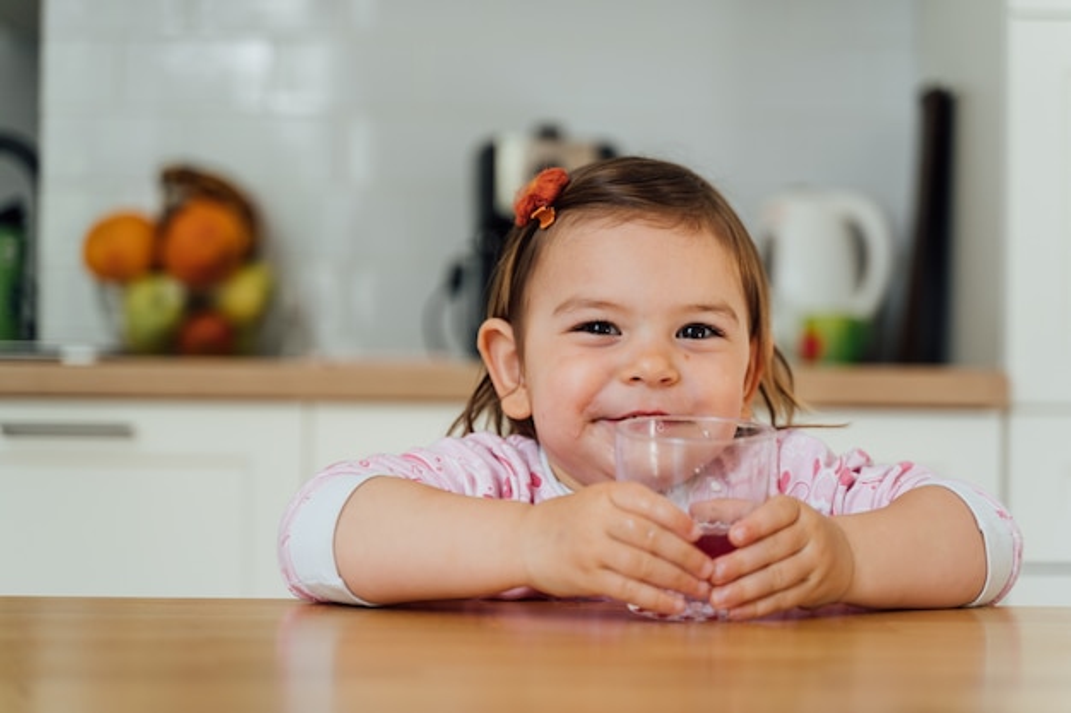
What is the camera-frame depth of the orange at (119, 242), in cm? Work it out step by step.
Edges: (82, 246), (154, 246)
Real size across the line of sight: about 12.1 cm
Size in pixels = 154 - 82 = 72 px
Focal length: about 1400 px
Depth = focal length * real size / size in pixels = 1400 * 12.1 / 72 = 235.3 cm
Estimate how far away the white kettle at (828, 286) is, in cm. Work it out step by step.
Edges: (827, 188), (827, 362)
Real size across the line of sight: about 29.4 cm
Size in pixels = 362 - 188 = 174 px
Depth = focal length * real size / size in pixels = 1400 * 29.4 / 174 = 236.6 cm
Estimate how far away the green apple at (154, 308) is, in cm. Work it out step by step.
Edges: (156, 273), (155, 351)
Real size across the line of sight: about 12.7 cm
Size in pixels = sqrt((156 - 155)^2 + (351 - 273)^2) = 78 px
Depth = focal length * real size / size in pixels = 1400 * 12.7 / 78 = 227.9 cm
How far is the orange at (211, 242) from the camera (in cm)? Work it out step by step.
Edges: (228, 205), (181, 280)
Real size across the line of sight: about 14.8 cm
Size in pixels = sqrt((228 - 181)^2 + (280 - 205)^2) = 89 px
Depth = focal length * real size / size in pixels = 1400 * 14.8 / 89 = 232.8 cm
